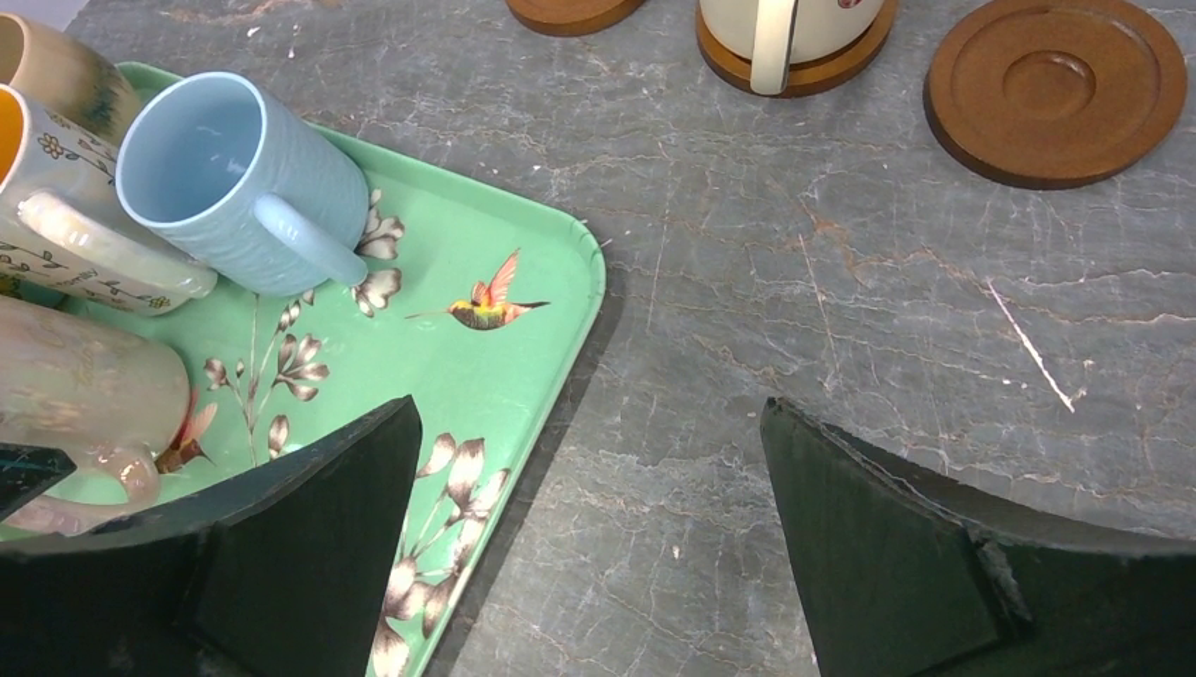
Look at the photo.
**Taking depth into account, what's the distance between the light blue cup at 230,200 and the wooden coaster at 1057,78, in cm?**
Approx. 41.1 centimeters.

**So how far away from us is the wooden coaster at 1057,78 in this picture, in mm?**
Approx. 301 millimeters.

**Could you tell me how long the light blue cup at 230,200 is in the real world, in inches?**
Approx. 5.5 inches.

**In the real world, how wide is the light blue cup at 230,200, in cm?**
Approx. 9.0 centimeters.

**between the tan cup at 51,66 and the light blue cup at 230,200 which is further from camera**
The tan cup.

